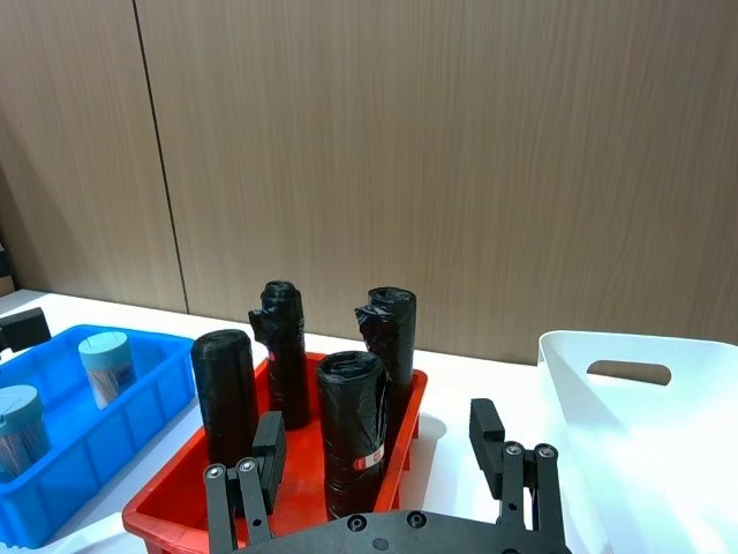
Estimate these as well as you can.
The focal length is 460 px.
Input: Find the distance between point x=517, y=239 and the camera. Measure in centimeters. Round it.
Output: The camera is 55 cm from point x=517, y=239.
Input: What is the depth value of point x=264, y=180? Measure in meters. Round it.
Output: Depth: 0.63 m.
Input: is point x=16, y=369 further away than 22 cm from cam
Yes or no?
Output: yes
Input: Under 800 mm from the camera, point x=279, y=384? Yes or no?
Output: yes
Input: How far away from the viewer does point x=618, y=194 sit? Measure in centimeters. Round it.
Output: Point x=618, y=194 sits about 49 cm away.
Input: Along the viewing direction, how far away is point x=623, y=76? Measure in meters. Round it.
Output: 0.45 m.
